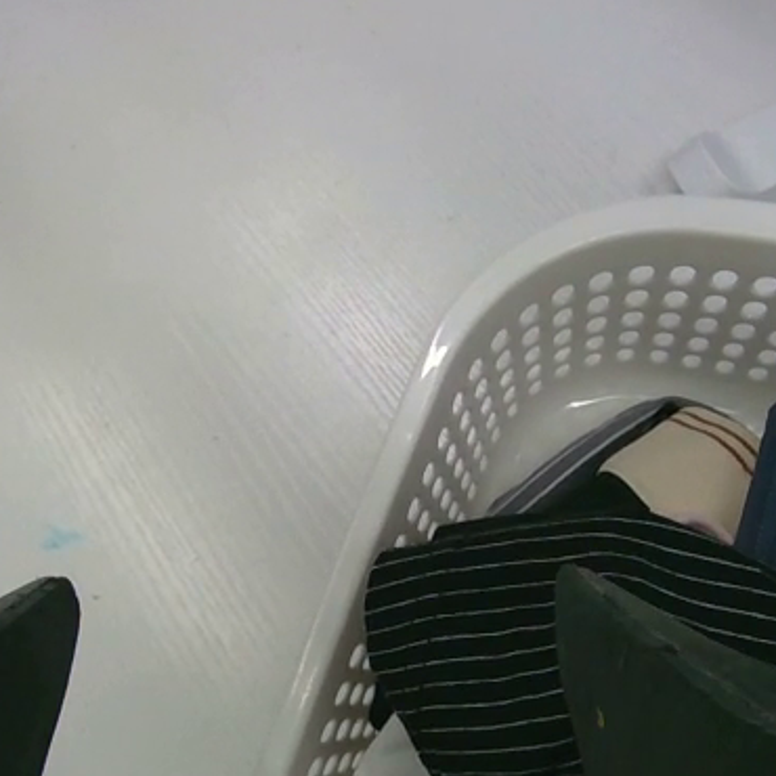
Prompt: How far does the hand need to go straight ahead to be even with the white basket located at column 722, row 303, in centimetres?
Response: ~12.3 cm

Prompt: Which way is the white basket from the fingertips, left or right, and how far, in centimetres?
Response: 12.2 cm to the right

